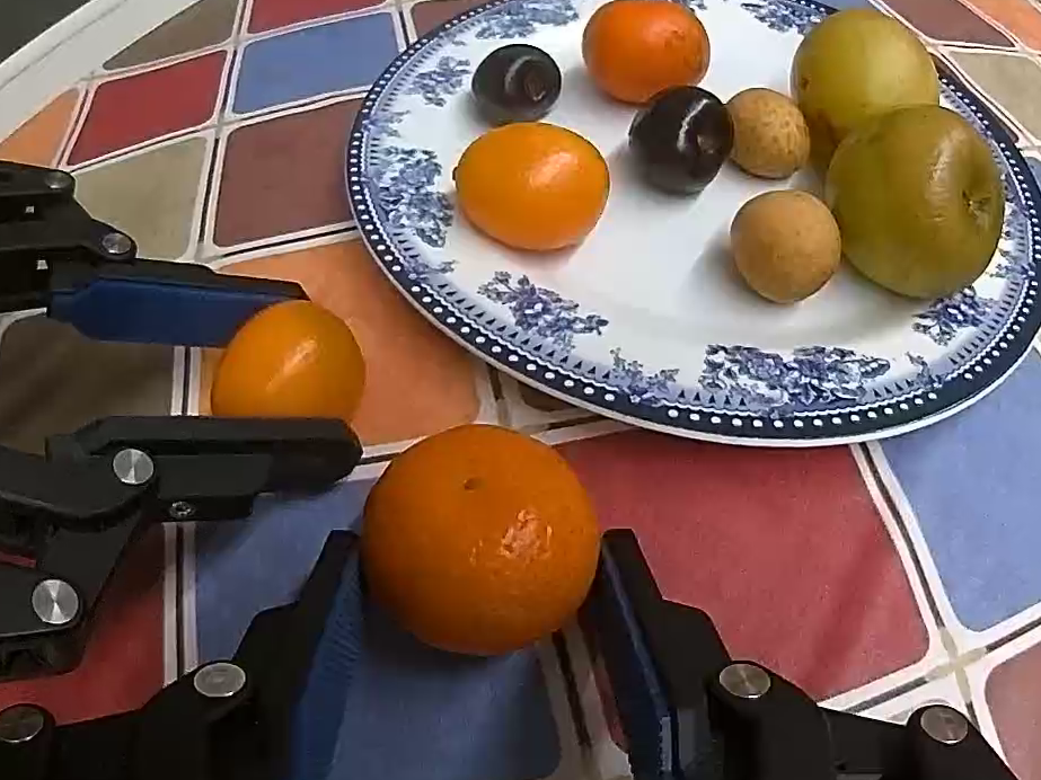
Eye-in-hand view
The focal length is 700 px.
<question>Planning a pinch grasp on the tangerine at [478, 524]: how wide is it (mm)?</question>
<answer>Approximately 38 mm.</answer>
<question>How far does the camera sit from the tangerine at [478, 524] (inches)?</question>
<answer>Approximately 4.0 in.</answer>
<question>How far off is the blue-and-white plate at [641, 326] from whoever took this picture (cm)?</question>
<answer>Approximately 15.1 cm.</answer>
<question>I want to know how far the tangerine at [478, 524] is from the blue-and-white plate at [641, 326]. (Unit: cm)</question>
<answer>Approximately 7.0 cm.</answer>
